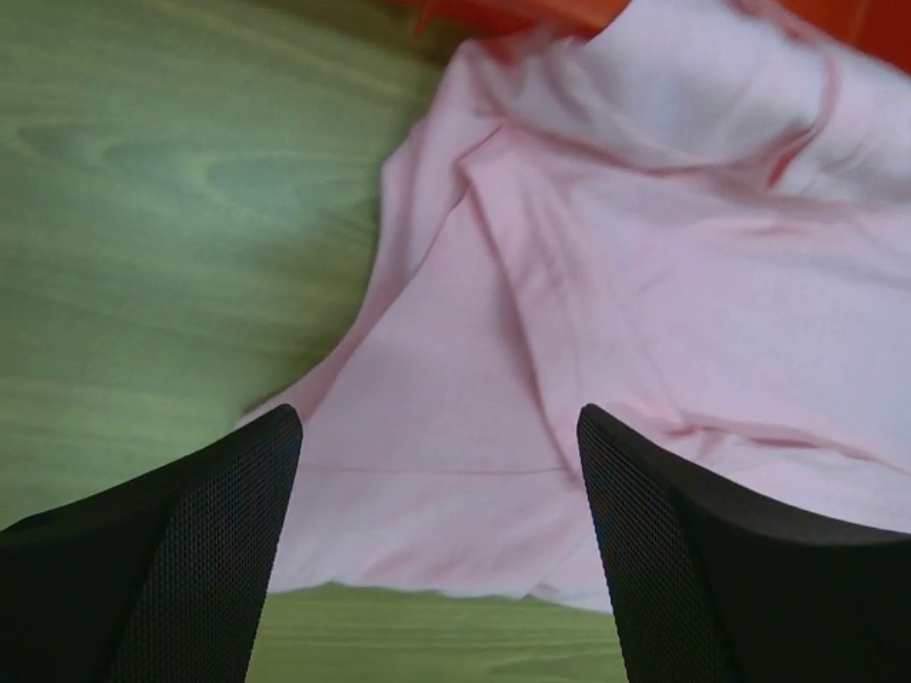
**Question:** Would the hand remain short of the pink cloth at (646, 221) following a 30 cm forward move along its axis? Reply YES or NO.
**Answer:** NO.

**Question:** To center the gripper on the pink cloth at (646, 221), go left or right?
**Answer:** For the pink cloth at (646, 221), it's right.

